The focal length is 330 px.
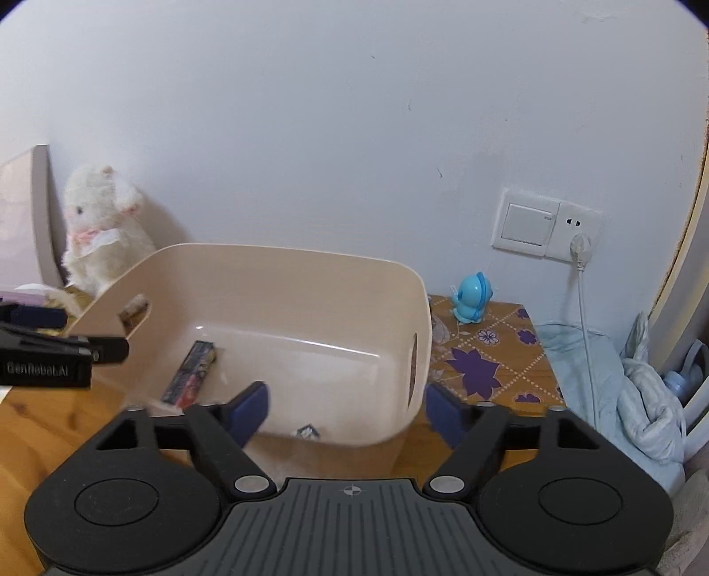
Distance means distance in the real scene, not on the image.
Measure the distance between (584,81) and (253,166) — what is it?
46.5 cm

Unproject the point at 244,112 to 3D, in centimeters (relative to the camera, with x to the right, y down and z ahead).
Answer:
(-13.7, -25.9, 35.6)

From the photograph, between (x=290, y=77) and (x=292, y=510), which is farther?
(x=290, y=77)

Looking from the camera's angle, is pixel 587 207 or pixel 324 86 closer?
pixel 324 86

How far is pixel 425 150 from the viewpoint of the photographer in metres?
0.369

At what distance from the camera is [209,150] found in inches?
15.29

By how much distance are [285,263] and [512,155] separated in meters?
0.313

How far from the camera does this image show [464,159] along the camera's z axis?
14.49 inches

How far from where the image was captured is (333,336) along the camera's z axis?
37.4cm

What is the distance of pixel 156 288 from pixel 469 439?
36.9 cm

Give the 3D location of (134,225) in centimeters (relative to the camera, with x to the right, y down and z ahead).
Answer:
(-32.7, -13.3, 41.2)

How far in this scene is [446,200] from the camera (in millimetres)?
405

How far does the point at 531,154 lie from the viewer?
348mm

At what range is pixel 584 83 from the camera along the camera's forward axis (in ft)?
0.886

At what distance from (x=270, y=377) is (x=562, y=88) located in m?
0.506

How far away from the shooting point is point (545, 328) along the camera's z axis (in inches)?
19.40

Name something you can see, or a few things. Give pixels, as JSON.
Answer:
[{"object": "small cartoon-print box", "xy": [307, 432]}]

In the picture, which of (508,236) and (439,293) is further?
(439,293)
